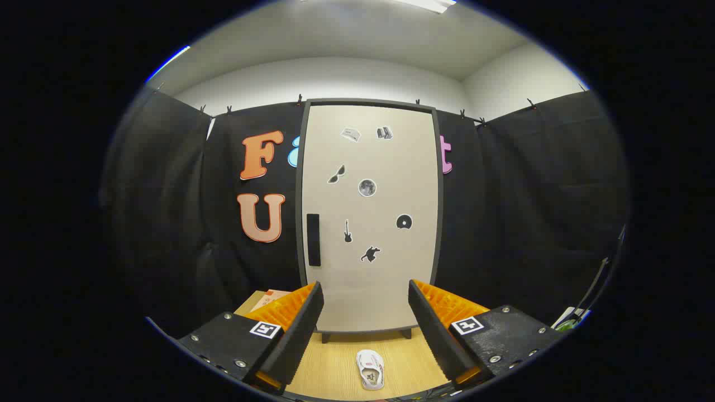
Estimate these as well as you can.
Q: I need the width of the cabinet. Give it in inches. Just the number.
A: 14.6
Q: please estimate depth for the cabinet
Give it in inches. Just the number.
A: 17.4
